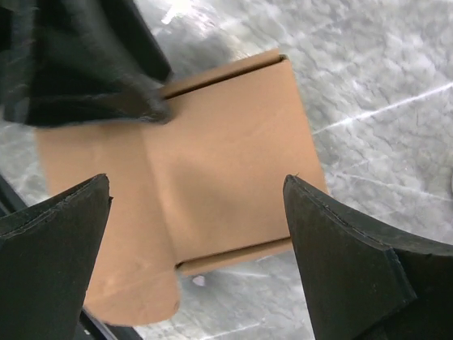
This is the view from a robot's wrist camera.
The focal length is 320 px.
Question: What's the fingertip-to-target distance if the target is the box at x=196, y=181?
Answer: About 4.6 centimeters.

